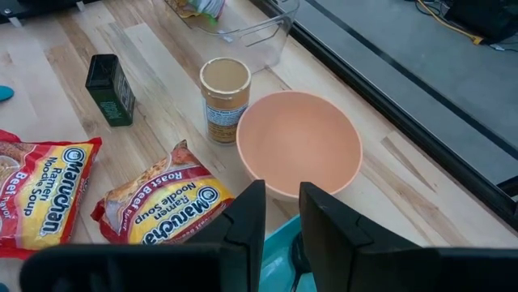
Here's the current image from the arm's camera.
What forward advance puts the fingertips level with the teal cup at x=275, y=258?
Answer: 13.8 cm
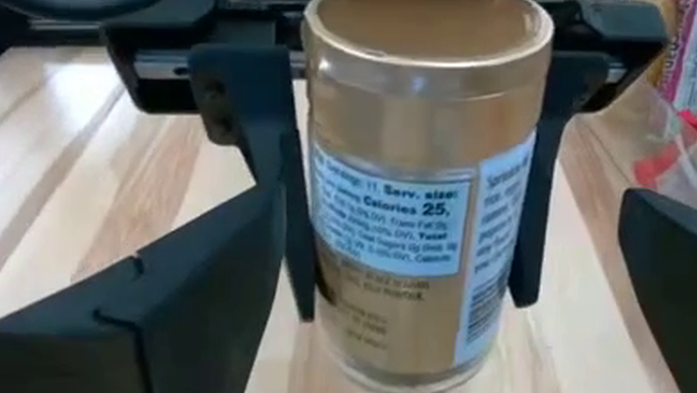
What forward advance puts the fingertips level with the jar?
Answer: 2.1 cm
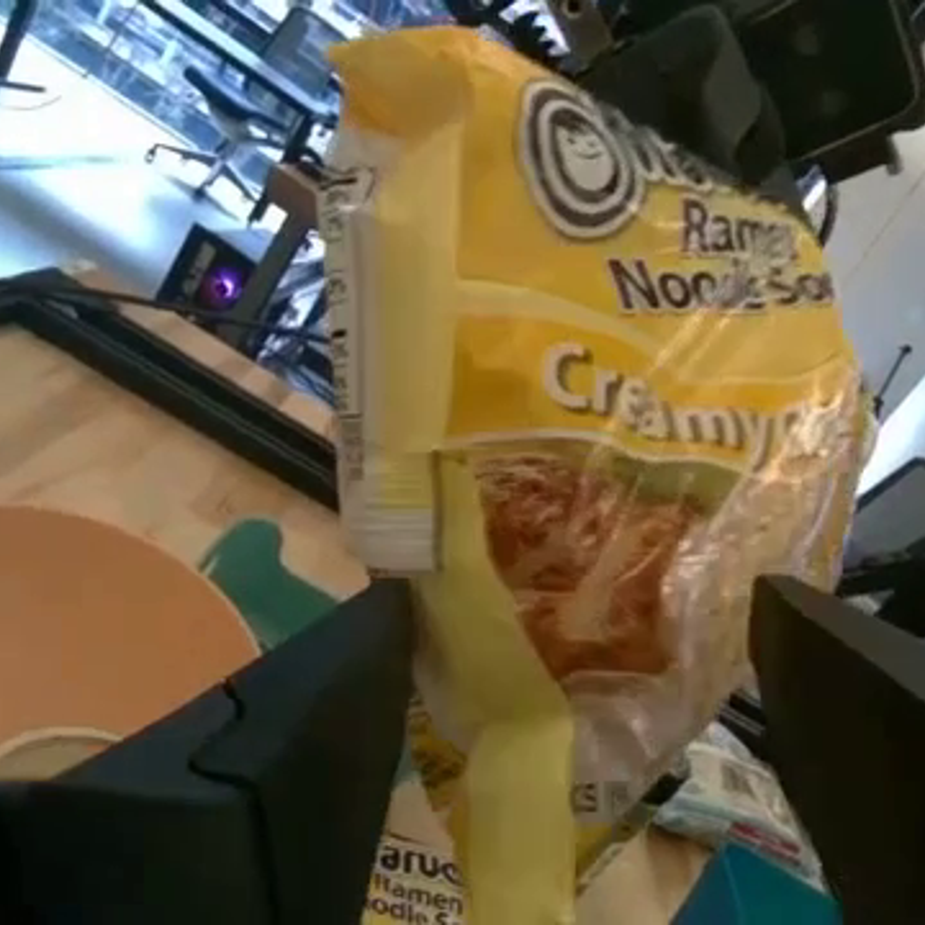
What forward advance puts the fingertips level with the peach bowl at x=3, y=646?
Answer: 19.7 cm
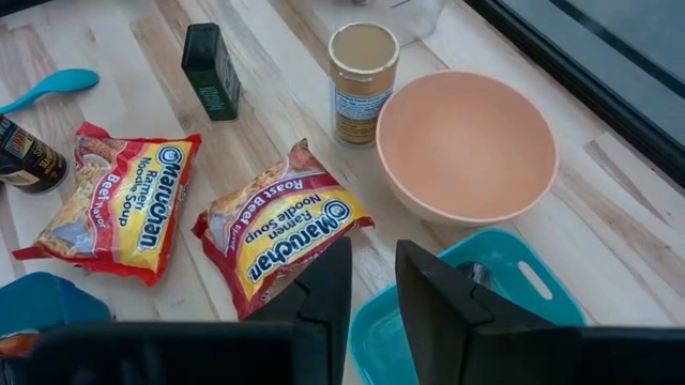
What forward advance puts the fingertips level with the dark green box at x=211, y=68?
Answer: 24.0 cm
